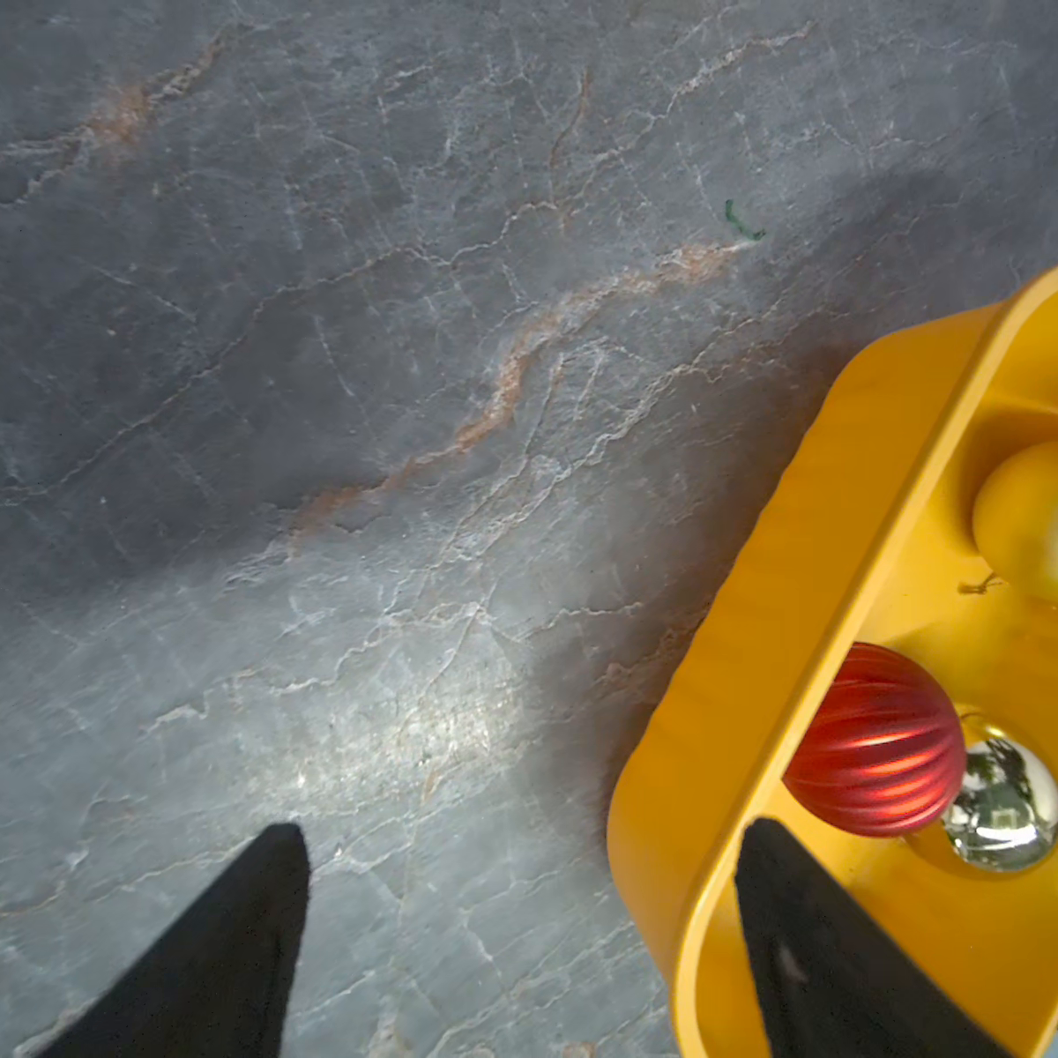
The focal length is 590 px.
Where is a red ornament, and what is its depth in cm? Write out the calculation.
Location: (875, 769)
Edges: (846, 829), (929, 673)
Apparent size = √((929 - 846)² + (829 - 673)²) = 177 px
Actual size ≈ 5.3 cm
Depth = focal length · actual size / apparent size = 590 · 5.3 / 177 = 17.7 cm
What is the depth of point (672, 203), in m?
0.191
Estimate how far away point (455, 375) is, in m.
0.176
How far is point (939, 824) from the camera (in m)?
0.205
